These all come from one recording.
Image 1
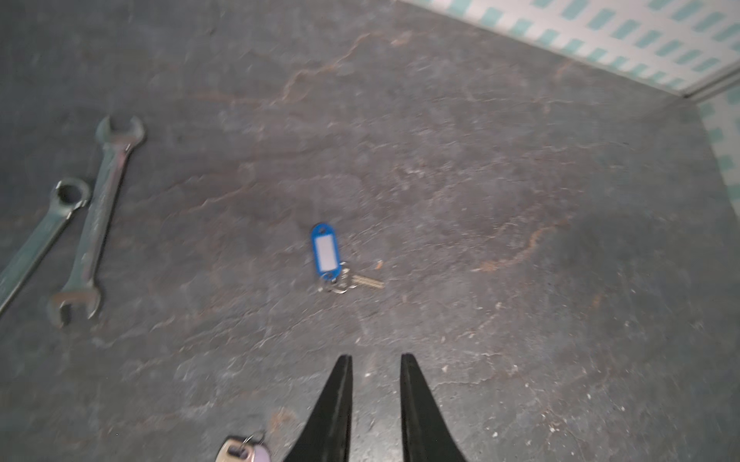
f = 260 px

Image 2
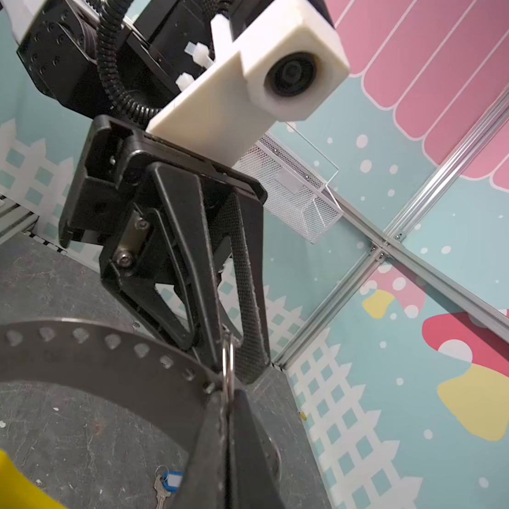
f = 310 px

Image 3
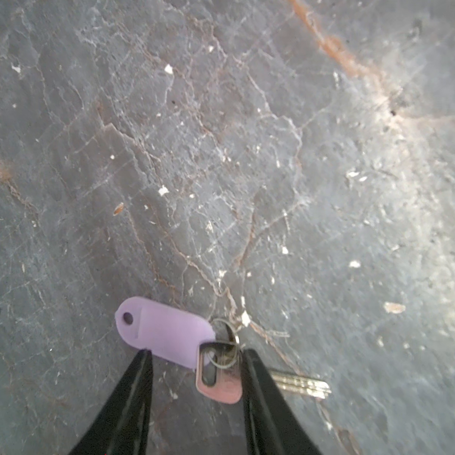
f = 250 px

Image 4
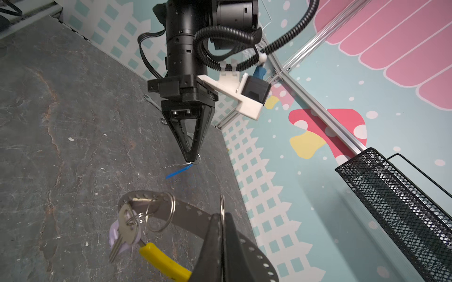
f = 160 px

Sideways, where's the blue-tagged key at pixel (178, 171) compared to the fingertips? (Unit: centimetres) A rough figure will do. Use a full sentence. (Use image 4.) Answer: Centering the tool tip on the blue-tagged key at pixel (178, 171) calls for a sideways translation of 12 cm left.
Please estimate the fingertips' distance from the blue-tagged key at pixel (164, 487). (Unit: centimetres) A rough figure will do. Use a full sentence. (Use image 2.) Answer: Distance from the claw tips to the blue-tagged key at pixel (164, 487) is estimated at 40 cm.
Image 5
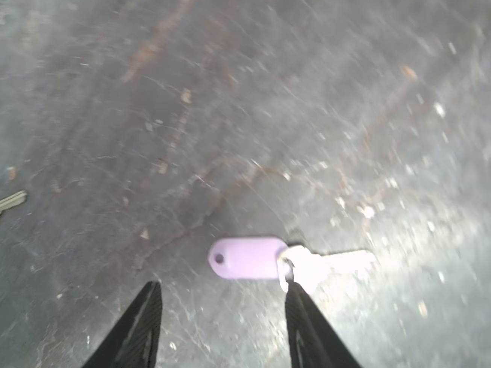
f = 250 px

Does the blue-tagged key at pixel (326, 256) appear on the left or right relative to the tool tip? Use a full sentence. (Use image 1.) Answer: The blue-tagged key at pixel (326, 256) is positioned to the gripper's left.
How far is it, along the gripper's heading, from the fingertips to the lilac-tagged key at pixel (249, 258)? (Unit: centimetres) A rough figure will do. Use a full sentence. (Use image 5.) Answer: The axial distance from the jaws to the lilac-tagged key at pixel (249, 258) is 5 cm.
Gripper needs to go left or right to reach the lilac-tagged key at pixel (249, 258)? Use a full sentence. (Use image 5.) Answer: With the gripper as reference, the lilac-tagged key at pixel (249, 258) sits to the right.
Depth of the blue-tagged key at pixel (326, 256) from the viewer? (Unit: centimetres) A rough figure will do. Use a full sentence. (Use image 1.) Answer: The distance between the lens and the blue-tagged key at pixel (326, 256) is 23 cm.
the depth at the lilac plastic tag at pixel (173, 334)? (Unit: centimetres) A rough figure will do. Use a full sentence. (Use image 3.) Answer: From the lens, the lilac plastic tag at pixel (173, 334) is about 12 cm away.
